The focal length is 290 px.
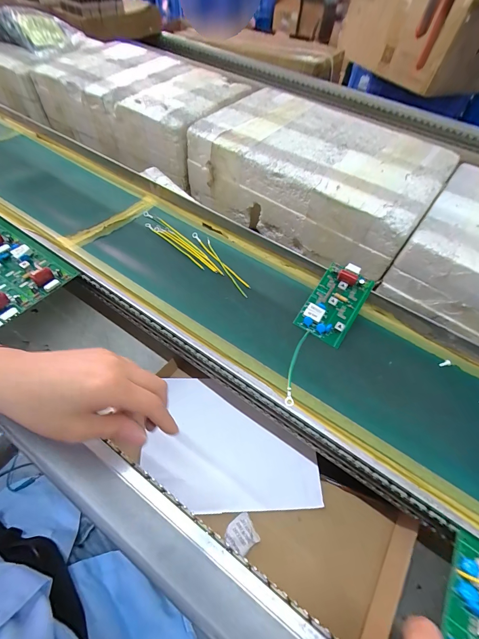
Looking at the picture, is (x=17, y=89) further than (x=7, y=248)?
Yes

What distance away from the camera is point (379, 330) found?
39.0cm

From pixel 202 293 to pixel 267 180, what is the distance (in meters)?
0.268

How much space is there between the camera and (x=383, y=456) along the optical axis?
0.288 meters

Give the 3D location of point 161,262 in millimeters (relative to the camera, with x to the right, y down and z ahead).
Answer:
(-115, -85, 424)

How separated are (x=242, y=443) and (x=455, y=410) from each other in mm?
262

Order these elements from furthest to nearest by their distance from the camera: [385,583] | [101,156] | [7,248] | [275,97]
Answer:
[275,97]
[101,156]
[7,248]
[385,583]

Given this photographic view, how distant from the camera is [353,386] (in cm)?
34.3

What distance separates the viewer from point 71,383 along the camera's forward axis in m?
0.204

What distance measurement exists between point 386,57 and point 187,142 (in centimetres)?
117.0

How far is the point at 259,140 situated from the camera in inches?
21.71

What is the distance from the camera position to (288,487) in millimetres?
351

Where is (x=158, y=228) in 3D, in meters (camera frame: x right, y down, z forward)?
(-0.133, -0.151, 0.472)

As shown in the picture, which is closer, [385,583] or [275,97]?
[385,583]

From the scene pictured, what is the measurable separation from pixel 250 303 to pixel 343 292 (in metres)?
0.128

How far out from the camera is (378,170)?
1.648ft

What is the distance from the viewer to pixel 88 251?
0.422 metres

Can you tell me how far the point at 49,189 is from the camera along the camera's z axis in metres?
0.508

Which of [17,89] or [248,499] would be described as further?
[17,89]

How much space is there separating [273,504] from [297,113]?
2.373ft

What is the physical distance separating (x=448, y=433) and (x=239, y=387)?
24.3 cm

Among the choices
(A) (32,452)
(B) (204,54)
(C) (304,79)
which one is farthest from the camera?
(B) (204,54)

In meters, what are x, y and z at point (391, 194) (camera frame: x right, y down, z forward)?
(0.247, -0.203, 0.462)
